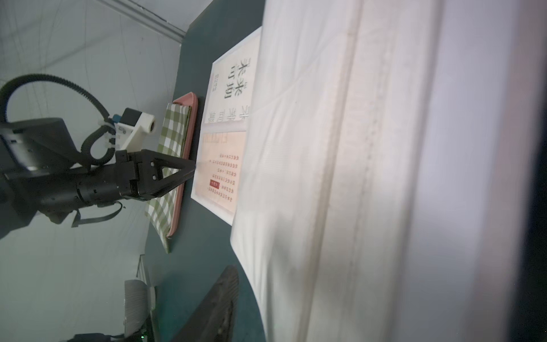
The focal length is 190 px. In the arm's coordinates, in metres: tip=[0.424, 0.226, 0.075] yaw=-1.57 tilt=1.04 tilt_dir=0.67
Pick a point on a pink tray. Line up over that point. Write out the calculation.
Pink tray: pixel (192, 118)
Going straight down, the gripper lands at: (328, 266)
Error right in the image: about -0.308 m
Error up in the image: about 0.224 m
Image right, in the arm's axes = (cos(yaw), sin(yaw)) = (cos(-1.57), sin(-1.57)) = (0.001, -1.000)
Image up, in the arm's axes = (-sin(yaw), cos(yaw)) = (1.000, 0.001)
Move = error right * image right + error up * image up = -0.308 * (0.001, -1.000) + 0.224 * (1.000, 0.001) = (0.224, 0.308) m
New position = tip + move = (0.424, 0.226) + (0.224, 0.308) = (0.648, 0.534) m
Length of the move = sqrt(0.224^2 + 0.308^2) = 0.381 m
Lined up before moving (within 0.02 m)? 0.381 >= 0.02, so no
